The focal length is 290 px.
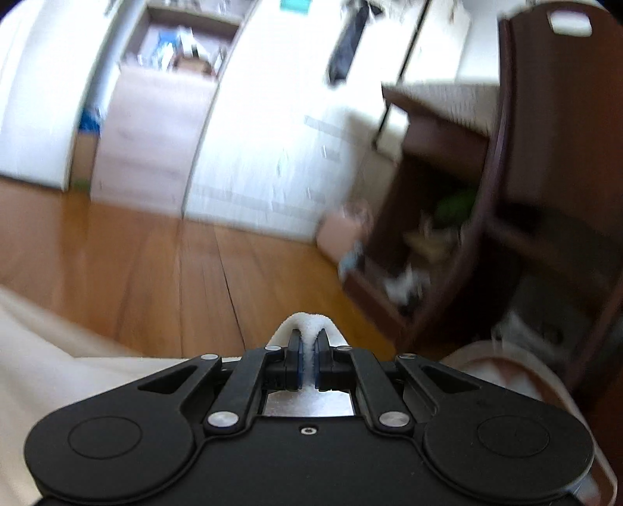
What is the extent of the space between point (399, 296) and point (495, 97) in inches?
26.44

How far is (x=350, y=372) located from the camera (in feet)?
0.300

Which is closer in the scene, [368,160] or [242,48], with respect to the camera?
[242,48]

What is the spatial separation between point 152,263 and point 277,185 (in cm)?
70.6

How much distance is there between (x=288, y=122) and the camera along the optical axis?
113.9 centimetres

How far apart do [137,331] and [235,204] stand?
839 mm

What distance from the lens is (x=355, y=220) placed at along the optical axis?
4.043 feet

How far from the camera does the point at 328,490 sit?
4.0 centimetres

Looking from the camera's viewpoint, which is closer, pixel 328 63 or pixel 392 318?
pixel 392 318

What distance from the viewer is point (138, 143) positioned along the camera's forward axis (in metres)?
0.941

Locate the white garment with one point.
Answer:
[310, 323]

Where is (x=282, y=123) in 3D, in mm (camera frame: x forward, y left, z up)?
(1132, 110, 646)

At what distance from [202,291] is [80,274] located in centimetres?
34.2

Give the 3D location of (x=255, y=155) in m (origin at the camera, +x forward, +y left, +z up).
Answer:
(1.163, 0.225, 0.505)

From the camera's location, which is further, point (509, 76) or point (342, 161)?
point (342, 161)

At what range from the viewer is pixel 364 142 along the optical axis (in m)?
1.315

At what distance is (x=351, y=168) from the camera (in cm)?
136.5

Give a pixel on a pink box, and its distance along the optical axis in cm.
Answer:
(339, 234), 127.8 cm

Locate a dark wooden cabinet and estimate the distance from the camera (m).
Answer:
(428,202), 1.023 m

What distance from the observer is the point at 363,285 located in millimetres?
977
